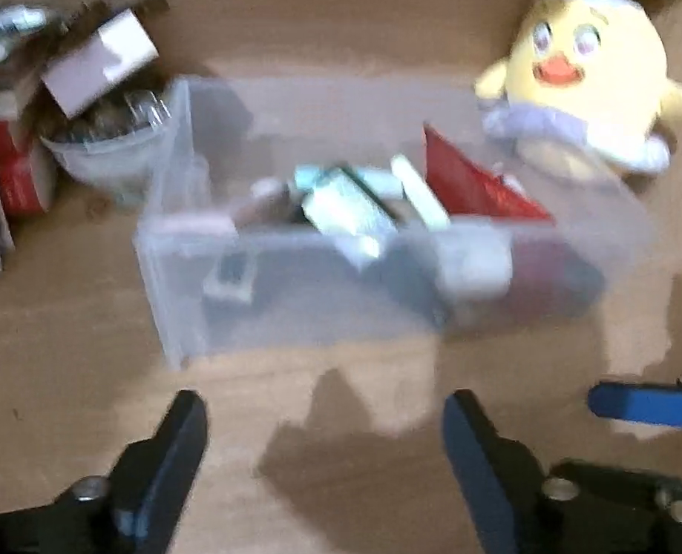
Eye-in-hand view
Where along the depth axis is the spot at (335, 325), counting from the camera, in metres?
0.209 m

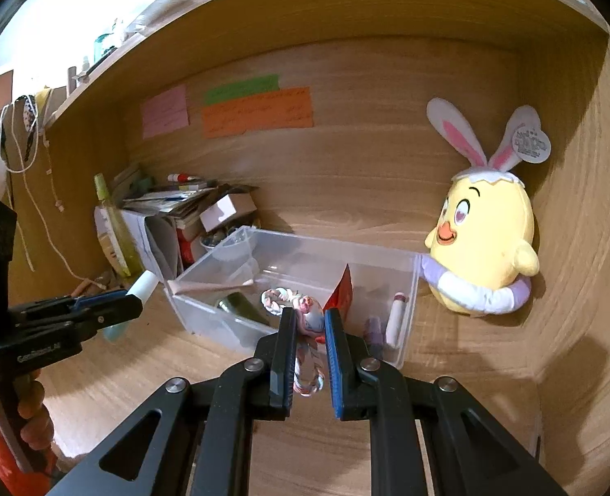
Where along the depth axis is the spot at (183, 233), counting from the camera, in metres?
0.395 m

